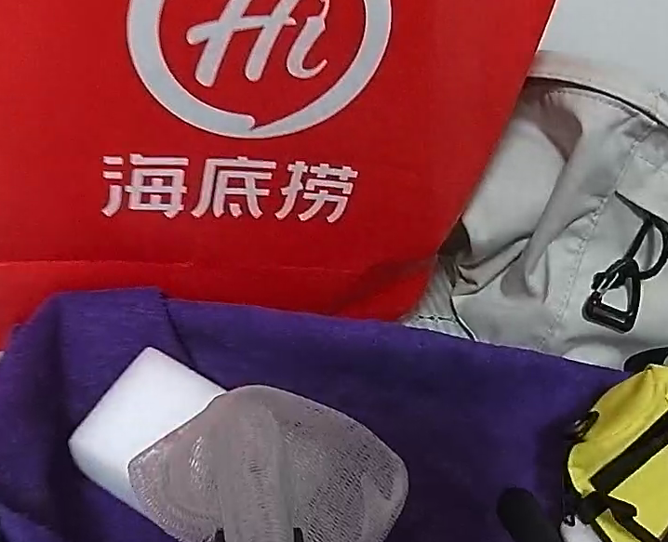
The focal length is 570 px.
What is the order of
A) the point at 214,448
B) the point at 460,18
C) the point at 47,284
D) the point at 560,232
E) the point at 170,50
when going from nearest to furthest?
the point at 214,448
the point at 170,50
the point at 460,18
the point at 47,284
the point at 560,232

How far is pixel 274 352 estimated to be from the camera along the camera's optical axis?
0.805 ft

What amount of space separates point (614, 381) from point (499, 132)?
16.5cm

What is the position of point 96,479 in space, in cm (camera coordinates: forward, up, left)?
(17.9, -7.2, 8.4)

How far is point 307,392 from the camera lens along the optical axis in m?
0.253

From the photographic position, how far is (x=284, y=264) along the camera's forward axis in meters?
0.247

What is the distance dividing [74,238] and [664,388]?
0.254 m

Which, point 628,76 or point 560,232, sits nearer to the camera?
point 628,76

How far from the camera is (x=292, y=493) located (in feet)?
0.421

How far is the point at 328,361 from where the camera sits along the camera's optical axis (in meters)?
0.255

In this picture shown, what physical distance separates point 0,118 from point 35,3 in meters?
0.043

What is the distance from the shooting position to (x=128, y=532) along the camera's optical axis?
18.1cm

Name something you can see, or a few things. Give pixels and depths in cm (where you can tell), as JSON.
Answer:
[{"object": "yellow bag", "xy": [655, 499], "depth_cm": 20.3}, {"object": "purple towel", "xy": [450, 406], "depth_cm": 27.8}, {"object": "white block", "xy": [134, 425], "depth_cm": 18.3}, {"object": "white mesh pouch", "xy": [264, 471]}, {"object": "red paper bag", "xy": [246, 34], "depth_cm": 17.4}]

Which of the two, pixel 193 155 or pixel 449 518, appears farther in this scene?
pixel 449 518

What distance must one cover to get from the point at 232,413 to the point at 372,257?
133 millimetres

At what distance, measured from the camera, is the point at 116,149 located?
0.613 ft

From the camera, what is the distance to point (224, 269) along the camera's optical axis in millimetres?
238

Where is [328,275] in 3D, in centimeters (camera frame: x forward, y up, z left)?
(25.9, -0.2, 0.2)
